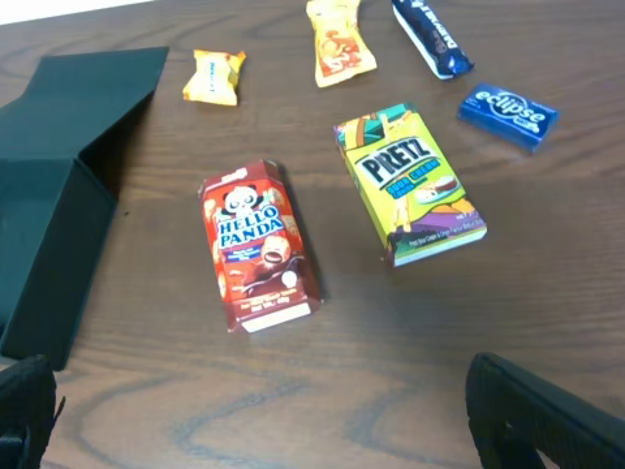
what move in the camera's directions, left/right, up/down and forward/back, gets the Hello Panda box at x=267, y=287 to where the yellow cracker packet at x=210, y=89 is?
6.0 centimeters to the left / 20.5 centimeters up / 14.8 centimeters forward
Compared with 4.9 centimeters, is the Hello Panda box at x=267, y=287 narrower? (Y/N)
N
